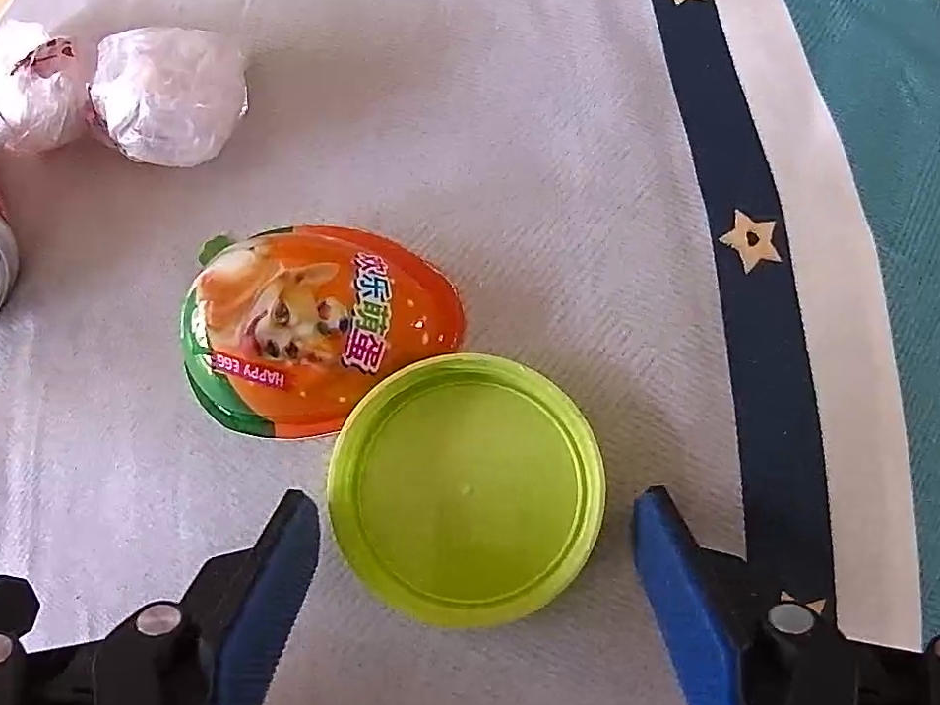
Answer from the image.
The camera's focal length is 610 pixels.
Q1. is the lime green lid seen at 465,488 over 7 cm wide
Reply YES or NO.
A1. NO.

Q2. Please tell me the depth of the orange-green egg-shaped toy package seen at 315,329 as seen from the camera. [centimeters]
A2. 11.9 cm.

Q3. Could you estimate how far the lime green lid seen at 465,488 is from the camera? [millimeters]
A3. 124 mm.

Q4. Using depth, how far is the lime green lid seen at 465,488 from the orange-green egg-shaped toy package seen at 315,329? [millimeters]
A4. 45 mm.

